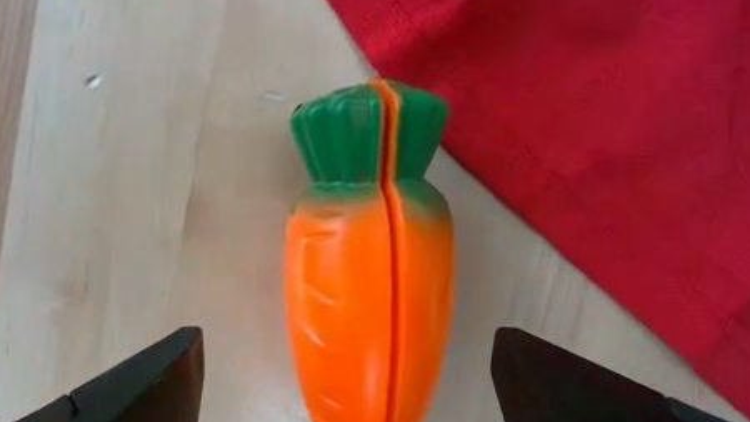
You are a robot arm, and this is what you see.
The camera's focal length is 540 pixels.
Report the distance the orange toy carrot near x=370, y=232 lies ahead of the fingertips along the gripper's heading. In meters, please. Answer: Along where the gripper points, the separation between its tips and the orange toy carrot near x=370, y=232 is 0.007 meters.
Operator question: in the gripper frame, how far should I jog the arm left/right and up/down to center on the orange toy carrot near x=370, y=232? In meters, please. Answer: The sideways and vertical offset from the gripper's axis to the orange toy carrot near x=370, y=232 is 0.002 meters right and 0.024 meters up.
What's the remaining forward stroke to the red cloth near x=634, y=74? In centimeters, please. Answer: To be level with the red cloth near x=634, y=74, the gripper must still advance 5.0 centimeters.
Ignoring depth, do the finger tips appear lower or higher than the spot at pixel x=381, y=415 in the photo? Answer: The finger tips are higher in the photo.
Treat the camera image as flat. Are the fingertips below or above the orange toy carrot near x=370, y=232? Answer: The fingertips appear below the orange toy carrot near x=370, y=232 in the camera image.
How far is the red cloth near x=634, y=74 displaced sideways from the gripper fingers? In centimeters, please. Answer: The left/right displacement of the red cloth near x=634, y=74 relative to the tool tip is 7.4 centimeters right.
